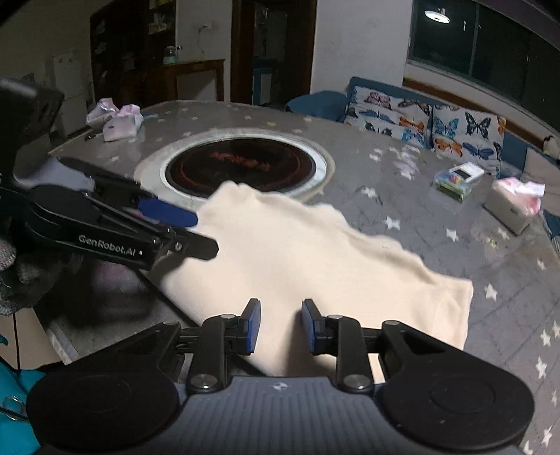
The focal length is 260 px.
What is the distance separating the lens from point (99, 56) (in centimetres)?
260.7

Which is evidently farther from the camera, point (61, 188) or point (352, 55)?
point (352, 55)

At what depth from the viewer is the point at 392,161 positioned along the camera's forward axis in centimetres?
43.3

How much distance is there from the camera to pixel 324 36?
1634 mm

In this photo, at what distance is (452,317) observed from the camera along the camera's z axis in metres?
0.161

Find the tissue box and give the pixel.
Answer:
(513, 207)

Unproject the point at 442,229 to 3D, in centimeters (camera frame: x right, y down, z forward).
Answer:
(20.8, -1.6, 28.4)

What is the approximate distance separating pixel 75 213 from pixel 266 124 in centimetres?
51.7

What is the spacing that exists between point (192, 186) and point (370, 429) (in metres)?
0.343

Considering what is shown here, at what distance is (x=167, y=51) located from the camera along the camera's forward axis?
2.083 metres

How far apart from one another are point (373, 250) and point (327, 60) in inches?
86.66

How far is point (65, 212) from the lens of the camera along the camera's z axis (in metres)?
0.098

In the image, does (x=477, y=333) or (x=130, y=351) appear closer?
(x=130, y=351)

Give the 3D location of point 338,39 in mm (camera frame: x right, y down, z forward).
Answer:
(484, -1657, 1605)

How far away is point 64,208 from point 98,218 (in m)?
0.022

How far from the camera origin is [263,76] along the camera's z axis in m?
2.933

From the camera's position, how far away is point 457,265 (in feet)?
0.778

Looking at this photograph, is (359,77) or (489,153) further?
(359,77)
